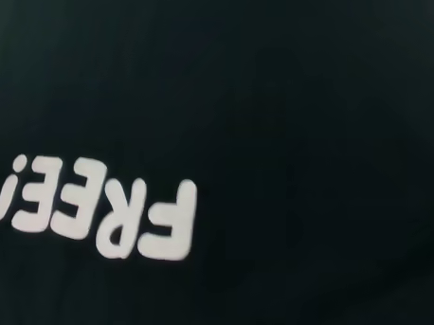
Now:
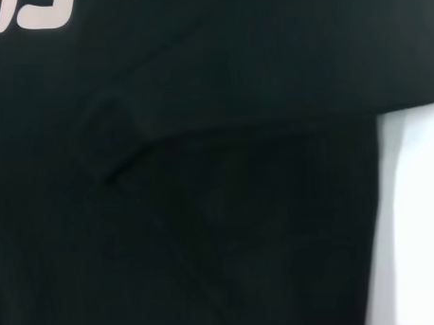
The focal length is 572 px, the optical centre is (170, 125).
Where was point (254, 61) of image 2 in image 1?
[375, 320]
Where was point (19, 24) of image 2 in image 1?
[140, 251]
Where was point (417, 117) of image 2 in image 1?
out of view
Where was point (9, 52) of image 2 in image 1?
[131, 278]
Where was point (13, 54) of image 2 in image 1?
[135, 280]
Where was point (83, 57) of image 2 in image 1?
[204, 292]
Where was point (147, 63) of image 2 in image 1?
[267, 306]
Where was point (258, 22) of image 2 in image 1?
[374, 281]
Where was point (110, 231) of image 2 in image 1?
out of view
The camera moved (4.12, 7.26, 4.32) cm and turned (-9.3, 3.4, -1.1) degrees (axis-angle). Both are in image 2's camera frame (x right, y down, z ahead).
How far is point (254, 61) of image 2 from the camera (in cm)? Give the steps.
Match in image 1: (375, 320)
Lens distortion: small
Corrected for the turn = (375, 320) rotated by (9.3, -3.4, 1.1) degrees = (327, 222)
Parallax in y = 222 - 61 = 161 px
Pixels from centre = 222 - 125 = 97 px
Depth = (focal length · move down - pixels from centre · move ahead) / parallax = (572 · 7.26 - 97 · 4.32) / 161 = (4152.72 - 419.04) / 161 = 3733.68 / 161 = 23.2 cm
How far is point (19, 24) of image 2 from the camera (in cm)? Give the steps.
Match in image 1: (140, 251)
Lens distortion: small
Corrected for the turn = (140, 251) rotated by (9.3, -3.4, 1.1) degrees = (105, 156)
Parallax in y = 156 - 24 = 132 px
Pixels from centre = 156 - 125 = 31 px
Depth = (focal length · move down - pixels from centre · move ahead) / parallax = (572 · 7.26 - 31 · 4.32) / 132 = (4152.72 - 133.92) / 132 = 4018.8 / 132 = 30.4 cm
